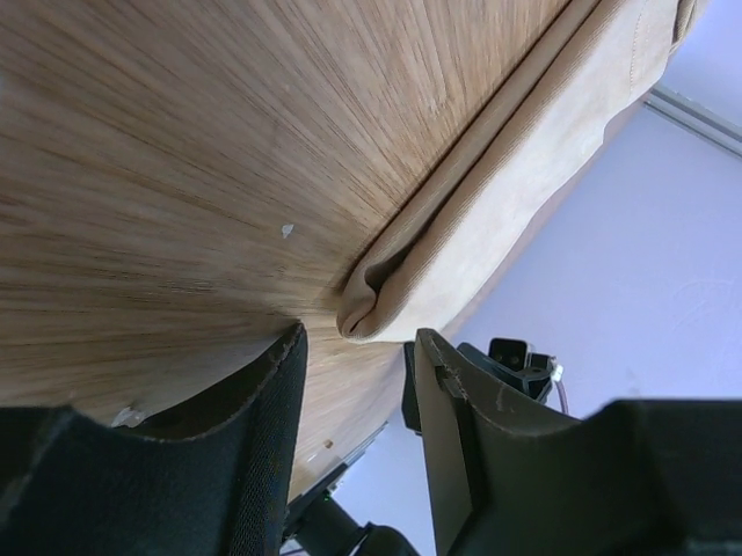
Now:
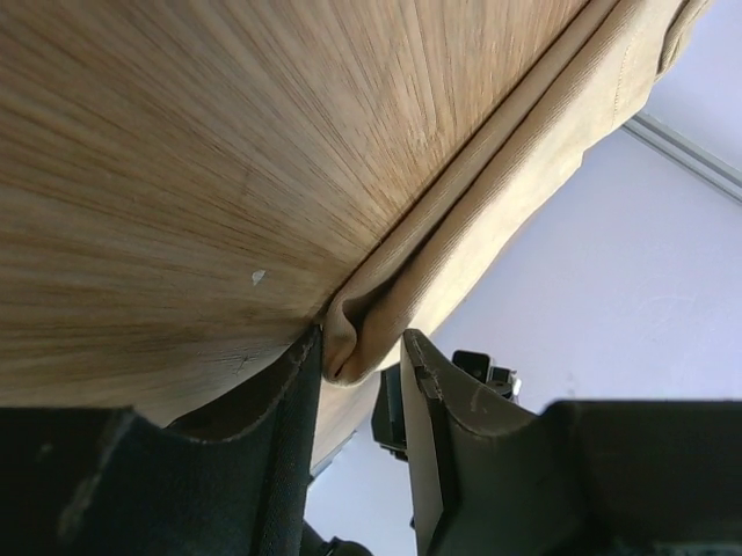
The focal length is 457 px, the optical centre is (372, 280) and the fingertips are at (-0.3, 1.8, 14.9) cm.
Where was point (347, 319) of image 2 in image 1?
[368, 284]
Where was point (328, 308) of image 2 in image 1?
[351, 274]
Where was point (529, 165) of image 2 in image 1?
[540, 132]
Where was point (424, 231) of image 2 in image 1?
[440, 197]
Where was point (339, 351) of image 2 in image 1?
[355, 310]
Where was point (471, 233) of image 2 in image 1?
[485, 202]
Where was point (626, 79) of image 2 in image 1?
[640, 49]
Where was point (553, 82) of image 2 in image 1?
[560, 52]
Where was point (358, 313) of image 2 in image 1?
[382, 279]
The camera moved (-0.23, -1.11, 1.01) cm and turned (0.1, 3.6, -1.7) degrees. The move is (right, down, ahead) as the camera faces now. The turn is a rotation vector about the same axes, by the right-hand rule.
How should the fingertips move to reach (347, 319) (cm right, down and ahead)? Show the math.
In image 1: (368, 284)
Lens distortion: small
Without the rotation = (368, 284) rotated by (-0.1, -3.6, 1.7) degrees = (339, 284)
Disparity in y = 284 - 319 = -35 px
Pixels from centre = 284 - 280 = 4 px
Depth = (focal length * move down - pixels from centre * move ahead) / disparity = (457 * (-1.11) - 4 * 1.01) / (-35) = (-507.27 - 4.04) / (-35) = -511.31 / (-35) = 14.6 cm
Right of the camera = (x - centre x) * depth / focal length = (347 - 372) * 14.6 / 457 = -0.8 cm
Down from the camera = (y - centre y) * depth / focal length = (319 - 280) * 14.6 / 457 = 1.2 cm
From the fingertips = (right, down, depth) - fingertips = (-0.8, 1.2, 14.6) - (-0.3, 1.8, 14.9) = (-0.5, -0.6, -0.3) cm
Is that point where the fingertips would close? yes
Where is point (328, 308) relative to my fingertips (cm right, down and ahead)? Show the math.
In image 1: (351, 274)
Lens distortion: small
Without the rotation = (351, 274) rotated by (-0.1, -3.6, 1.7) degrees = (322, 274)
Disparity in y = 274 - 308 = -34 px
Pixels from centre = 274 - 280 = -6 px
Depth = (focal length * move down - pixels from centre * move ahead) / disparity = (457 * (-1.11) - (-6) * 1.01) / (-34) = (-507.27 - (-6.06)) / (-34) = -501.21 / (-34) = 14.7 cm
Right of the camera = (x - centre x) * depth / focal length = (328 - 372) * 14.7 / 457 = -1.4 cm
Down from the camera = (y - centre y) * depth / focal length = (308 - 280) * 14.7 / 457 = 0.9 cm
From the fingertips = (right, down, depth) - fingertips = (-1.4, 0.9, 14.7) - (-0.3, 1.8, 14.9) = (-1.1, -0.9, -0.2) cm
Is that point where the fingertips would close? maybe
